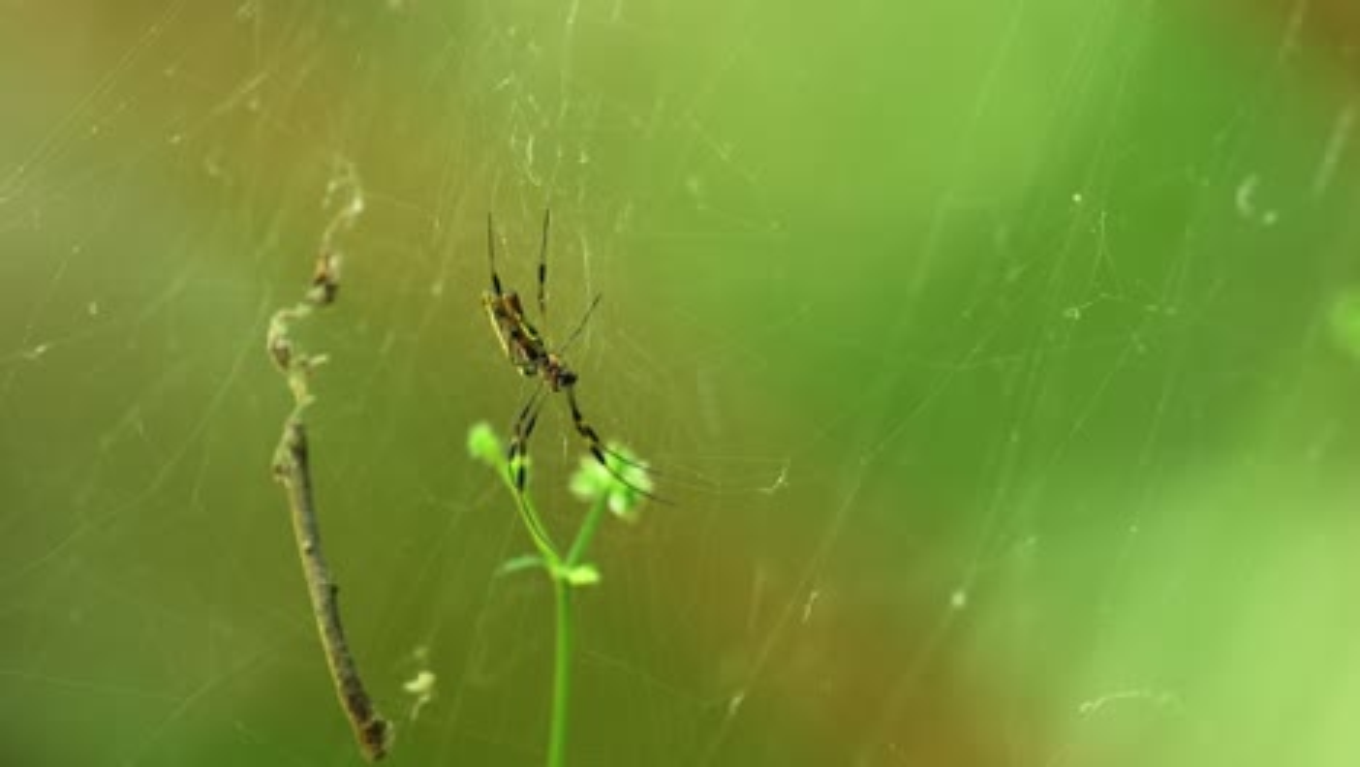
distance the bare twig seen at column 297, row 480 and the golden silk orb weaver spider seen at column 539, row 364 Best guess: 168 mm.
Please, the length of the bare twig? Roughly 102 mm at its longest.
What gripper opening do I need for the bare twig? Around 5 mm across.
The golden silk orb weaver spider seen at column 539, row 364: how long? That's around 75 mm.
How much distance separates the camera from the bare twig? The depth is 432 mm.
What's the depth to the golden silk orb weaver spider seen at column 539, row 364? It's about 596 mm away.
